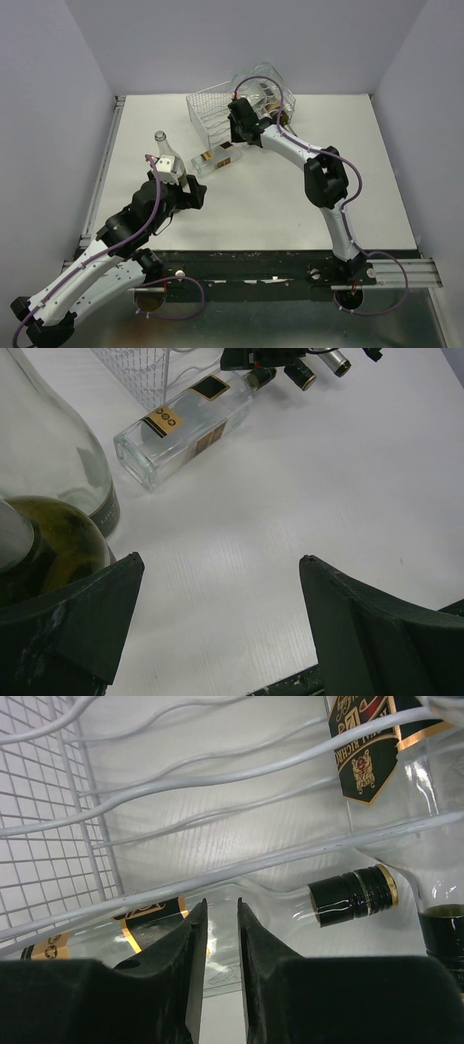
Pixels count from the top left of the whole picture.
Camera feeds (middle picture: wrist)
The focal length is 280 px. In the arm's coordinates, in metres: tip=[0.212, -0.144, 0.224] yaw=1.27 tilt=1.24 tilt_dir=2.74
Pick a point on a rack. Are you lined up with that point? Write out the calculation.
Rack: pixel (148, 375)
Where the gripper would land if it went straight down: (180, 599)
Error right in the image ≈ -0.062 m
Error up in the image ≈ 0.265 m
Image right, in the arm's axes = (cos(yaw), sin(yaw)) = (cos(1.27), sin(1.27)) = (0.296, 0.955)
Image up, in the arm's axes = (-sin(yaw), cos(yaw)) = (-0.955, 0.296)
Move = error right · image right + error up · image up = -0.062 · (0.296, 0.955) + 0.265 · (-0.955, 0.296) = (-0.271, 0.019) m
Target = tip + move = (0.212, -0.144) + (-0.271, 0.019) = (-0.059, -0.125) m
Length of the move = √((-0.271)² + 0.019²) = 0.272 m
Lined up (within 0.02 m)? 0.272 ≥ 0.02, so no
